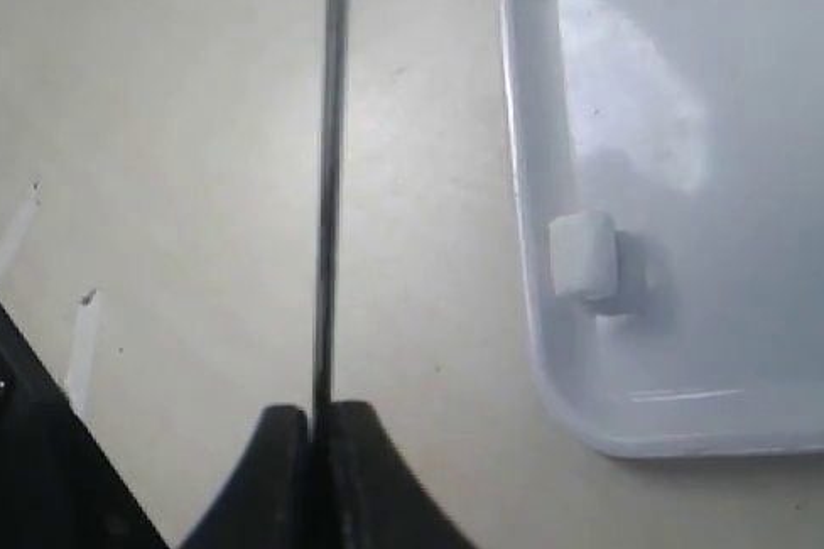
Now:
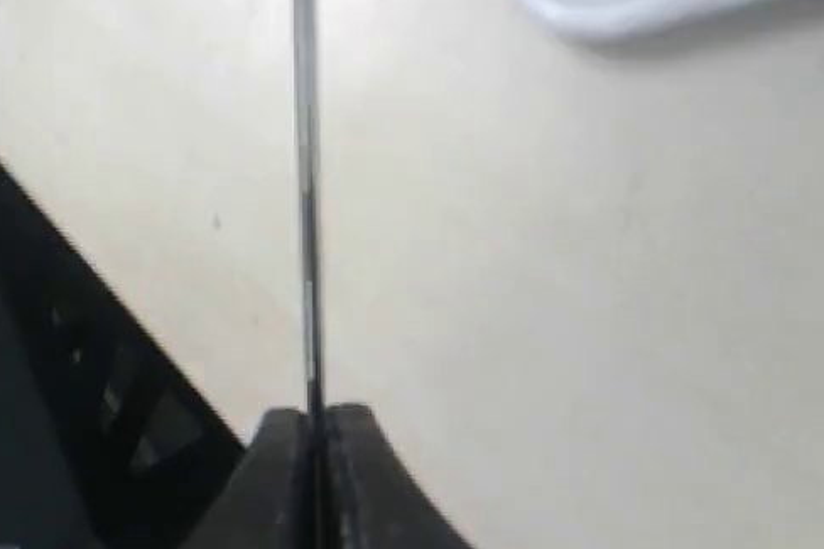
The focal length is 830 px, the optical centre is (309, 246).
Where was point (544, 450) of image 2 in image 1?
out of view
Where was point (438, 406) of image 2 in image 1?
out of view
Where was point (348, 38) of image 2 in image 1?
[410, 390]
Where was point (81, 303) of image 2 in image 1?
out of view
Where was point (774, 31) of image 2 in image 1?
[759, 468]
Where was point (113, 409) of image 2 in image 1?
out of view
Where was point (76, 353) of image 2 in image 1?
out of view
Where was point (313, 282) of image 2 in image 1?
out of view
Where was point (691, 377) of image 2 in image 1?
out of view
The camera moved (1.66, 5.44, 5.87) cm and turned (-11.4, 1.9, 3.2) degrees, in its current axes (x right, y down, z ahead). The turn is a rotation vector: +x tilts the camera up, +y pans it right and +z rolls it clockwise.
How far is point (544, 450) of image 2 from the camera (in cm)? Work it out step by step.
In image 1: out of view, so can't triangulate
Depth ≈ 21.1 cm
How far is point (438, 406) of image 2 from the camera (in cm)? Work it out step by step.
In image 1: out of view, so can't triangulate
Depth ≈ 23.0 cm
